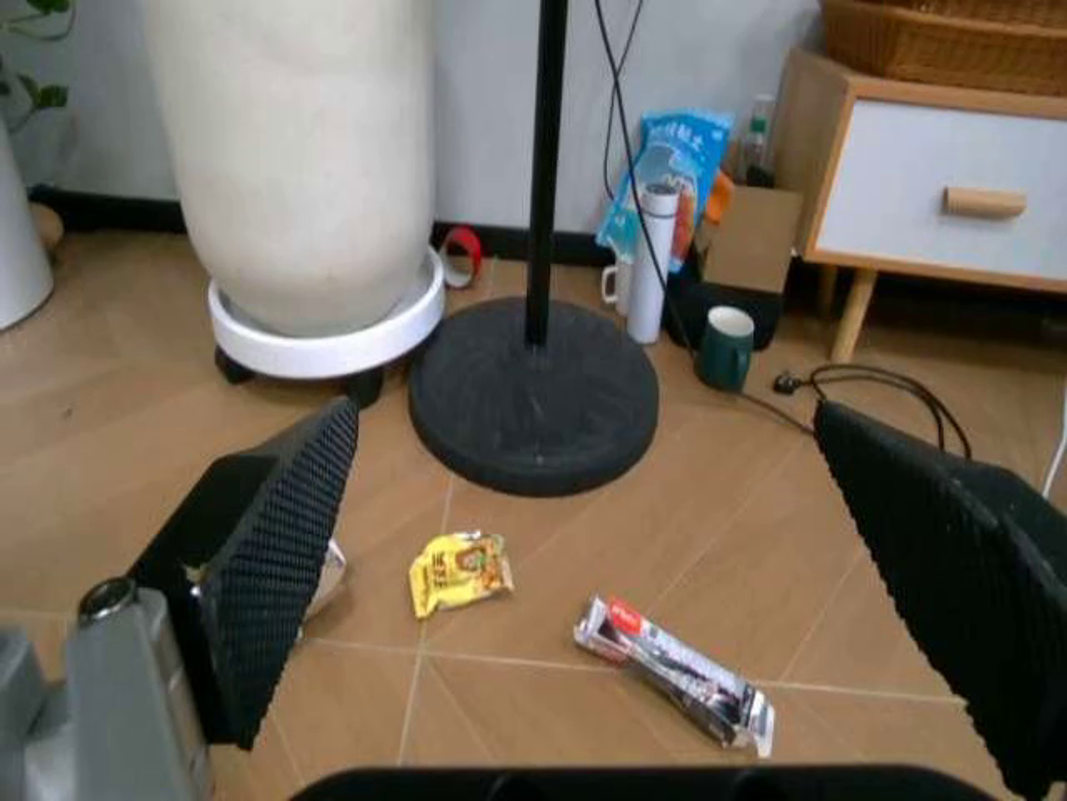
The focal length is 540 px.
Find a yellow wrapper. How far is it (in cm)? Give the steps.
Location: (460, 568)
Edge pixels: (411, 583), (504, 553)
Apparent size = sqrt((504 - 411)^2 + (583 - 553)^2) = 98 px
True size: about 12.0 cm
Depth = focal length * true size / apparent size = 540 * 12.0 / 98 = 66.1 cm
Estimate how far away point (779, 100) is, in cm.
111.7
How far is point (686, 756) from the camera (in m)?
0.558
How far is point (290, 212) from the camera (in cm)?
72.7
